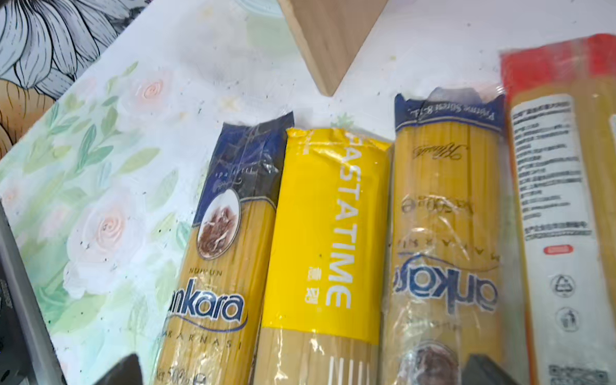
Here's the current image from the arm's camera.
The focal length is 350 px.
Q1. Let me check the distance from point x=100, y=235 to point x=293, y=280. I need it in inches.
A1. 9.8 in

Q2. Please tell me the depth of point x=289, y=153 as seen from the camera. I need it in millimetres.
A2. 287 mm

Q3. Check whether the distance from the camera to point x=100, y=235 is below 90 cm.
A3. Yes

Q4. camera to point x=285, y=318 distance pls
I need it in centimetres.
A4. 22.6 cm

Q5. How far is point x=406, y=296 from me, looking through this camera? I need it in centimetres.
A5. 20.4 cm

